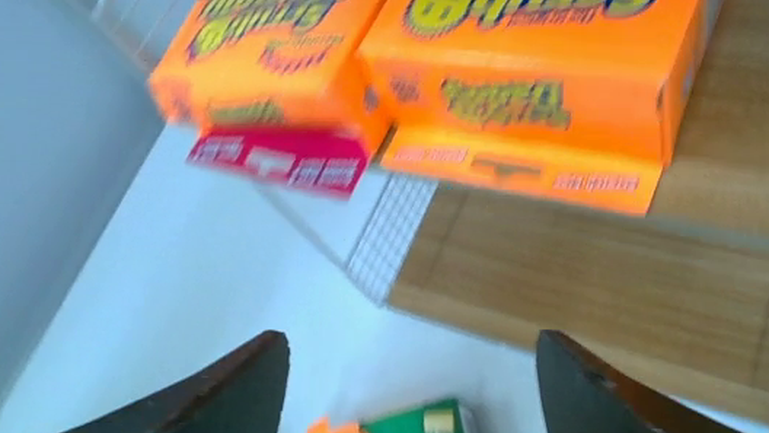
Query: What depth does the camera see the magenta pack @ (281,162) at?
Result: 0.241 meters
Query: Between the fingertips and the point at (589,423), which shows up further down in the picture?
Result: the point at (589,423)
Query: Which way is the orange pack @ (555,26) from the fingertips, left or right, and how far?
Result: right 0.043 meters
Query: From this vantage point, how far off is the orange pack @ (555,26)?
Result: 0.168 meters
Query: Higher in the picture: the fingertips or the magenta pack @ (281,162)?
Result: the magenta pack @ (281,162)
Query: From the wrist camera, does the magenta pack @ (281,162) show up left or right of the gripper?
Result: left
